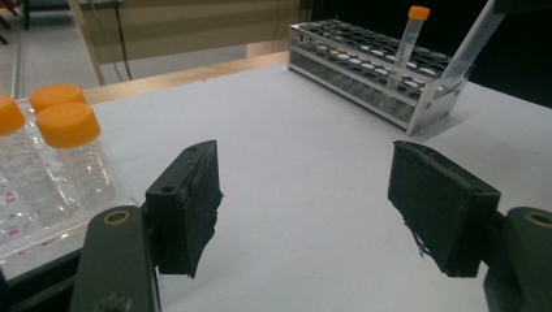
If I'm looking through this camera, how far away is the point at column 455, row 33?
[A] 45.2cm
[B] 97.1cm
[C] 208.6cm
[D] 448.1cm
B
What depth would a depth sensor at the camera report for the point at column 497, row 234?
[A] 12.2cm
[B] 6.7cm
B
Which sits closer to the camera, the point at column 48, row 29 or the point at column 271, row 198, in this frame?
[A] the point at column 271, row 198
[B] the point at column 48, row 29
A
Is the point at column 70, row 222 out past 7.8cm from the camera?
[A] No
[B] Yes
B
Is the point at column 284, row 285 nearer the camera than the point at column 404, row 180 is?
[A] No
[B] Yes
A
